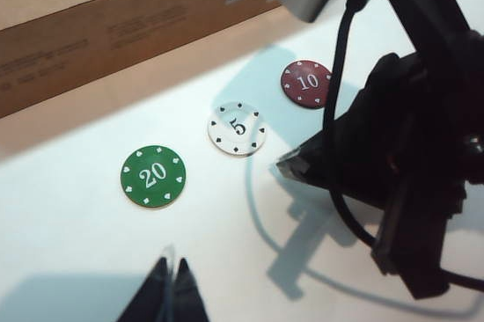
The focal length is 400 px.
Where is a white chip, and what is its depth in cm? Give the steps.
Position in the image: (236, 124)
Edges: (208, 128), (266, 128)
Span in pixels = 266 - 208 = 58 px
Physical span: about 3.8 cm
Depth = focal length * physical span / span in pixels = 400 * 3.8 / 58 = 26.2 cm
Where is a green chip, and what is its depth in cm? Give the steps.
Position in the image: (154, 172)
Edges: (121, 176), (185, 176)
Span in pixels = 185 - 121 = 64 px
Physical span: about 3.8 cm
Depth = focal length * physical span / span in pixels = 400 * 3.8 / 64 = 23.8 cm
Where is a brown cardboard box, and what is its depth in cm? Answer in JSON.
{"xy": [35, 16], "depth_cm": 20.5}
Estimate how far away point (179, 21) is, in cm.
26.5
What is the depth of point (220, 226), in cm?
22.8
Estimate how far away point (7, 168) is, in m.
0.23
